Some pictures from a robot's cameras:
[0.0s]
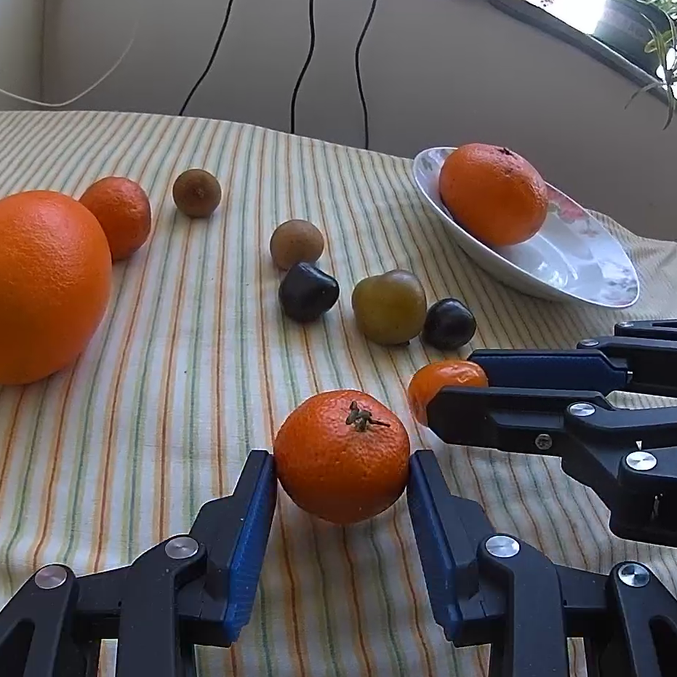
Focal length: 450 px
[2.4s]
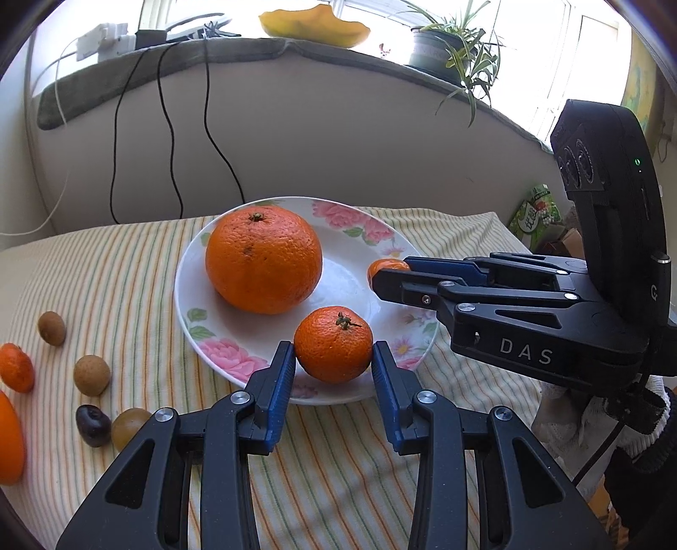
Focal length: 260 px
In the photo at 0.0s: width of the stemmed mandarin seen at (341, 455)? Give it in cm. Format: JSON {"answer_cm": 4}
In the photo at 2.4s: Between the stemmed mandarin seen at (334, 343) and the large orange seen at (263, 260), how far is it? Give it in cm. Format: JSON {"answer_cm": 6}
